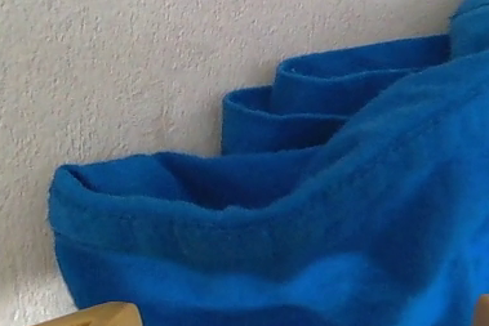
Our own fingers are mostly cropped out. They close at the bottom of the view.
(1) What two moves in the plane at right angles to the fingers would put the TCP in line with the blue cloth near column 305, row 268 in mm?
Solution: You'd go 1 mm to the right and 8 mm up.
